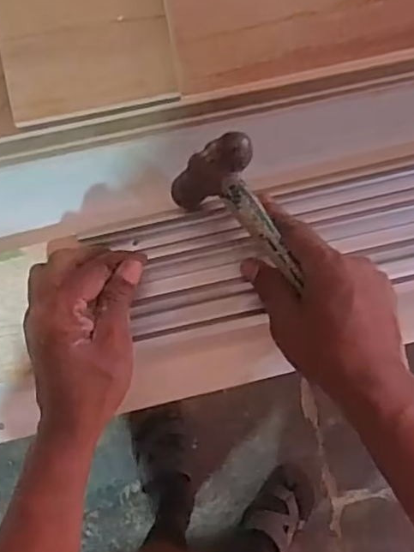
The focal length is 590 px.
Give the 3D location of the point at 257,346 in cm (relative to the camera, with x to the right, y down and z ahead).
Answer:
(4.0, 5.9, 48.1)

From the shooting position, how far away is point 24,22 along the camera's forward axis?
421mm

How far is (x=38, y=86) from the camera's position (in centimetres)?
42.1

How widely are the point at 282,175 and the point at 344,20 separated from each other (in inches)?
5.51

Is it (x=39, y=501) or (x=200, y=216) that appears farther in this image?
(x=200, y=216)

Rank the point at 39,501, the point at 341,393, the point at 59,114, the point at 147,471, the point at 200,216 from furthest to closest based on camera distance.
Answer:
1. the point at 147,471
2. the point at 200,216
3. the point at 59,114
4. the point at 341,393
5. the point at 39,501

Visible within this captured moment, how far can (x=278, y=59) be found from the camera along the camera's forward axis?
1.398 feet

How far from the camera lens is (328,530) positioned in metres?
1.249

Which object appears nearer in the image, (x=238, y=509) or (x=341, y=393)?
(x=341, y=393)

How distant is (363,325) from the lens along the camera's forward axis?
39.1 cm

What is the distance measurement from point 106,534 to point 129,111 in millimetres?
1040

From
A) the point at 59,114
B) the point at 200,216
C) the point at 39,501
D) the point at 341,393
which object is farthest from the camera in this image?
the point at 200,216

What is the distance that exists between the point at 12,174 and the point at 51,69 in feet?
0.336

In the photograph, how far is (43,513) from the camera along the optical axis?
1.120 feet

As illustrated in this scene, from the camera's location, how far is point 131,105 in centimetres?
42.7

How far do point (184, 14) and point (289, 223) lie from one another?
15.4 cm

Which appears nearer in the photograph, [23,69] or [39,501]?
[39,501]

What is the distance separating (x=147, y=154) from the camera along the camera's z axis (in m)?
0.489

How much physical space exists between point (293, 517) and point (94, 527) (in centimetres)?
42.7

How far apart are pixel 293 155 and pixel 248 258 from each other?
11.6 cm

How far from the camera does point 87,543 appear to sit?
119.6cm

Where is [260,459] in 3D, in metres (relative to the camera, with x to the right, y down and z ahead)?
(0.114, 0.395, 1.238)

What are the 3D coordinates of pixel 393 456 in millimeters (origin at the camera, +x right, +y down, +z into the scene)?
(111, 108, 351)
